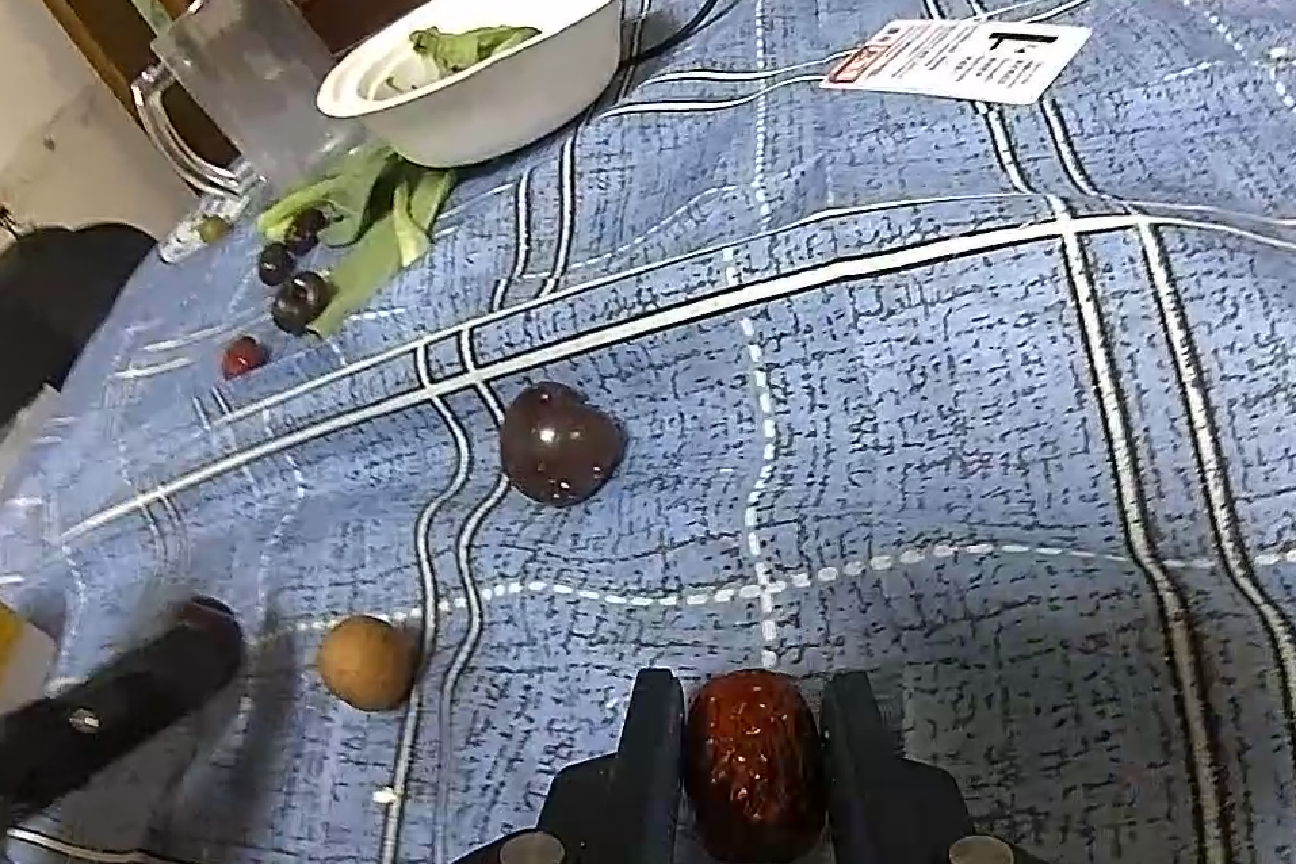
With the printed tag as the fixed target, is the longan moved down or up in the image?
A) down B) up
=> B
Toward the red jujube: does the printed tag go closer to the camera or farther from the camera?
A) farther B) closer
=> B
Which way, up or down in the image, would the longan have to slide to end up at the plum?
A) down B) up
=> B
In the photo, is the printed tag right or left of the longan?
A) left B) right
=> B
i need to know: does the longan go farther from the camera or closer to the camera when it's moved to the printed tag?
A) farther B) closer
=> A
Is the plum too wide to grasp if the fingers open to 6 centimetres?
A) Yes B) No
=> B
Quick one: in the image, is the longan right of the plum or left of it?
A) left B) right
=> A
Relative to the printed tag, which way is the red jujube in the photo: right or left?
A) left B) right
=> A
